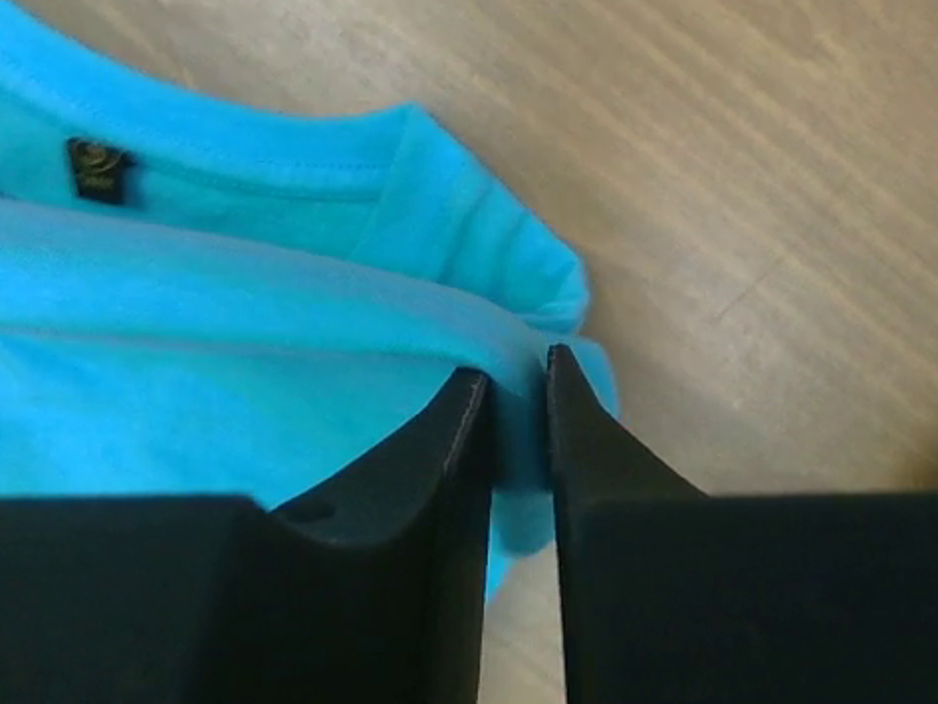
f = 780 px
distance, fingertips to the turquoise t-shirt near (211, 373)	9.3 cm
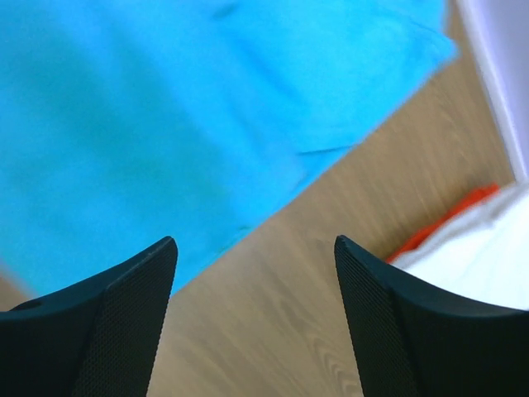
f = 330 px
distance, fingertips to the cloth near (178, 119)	13.1 cm
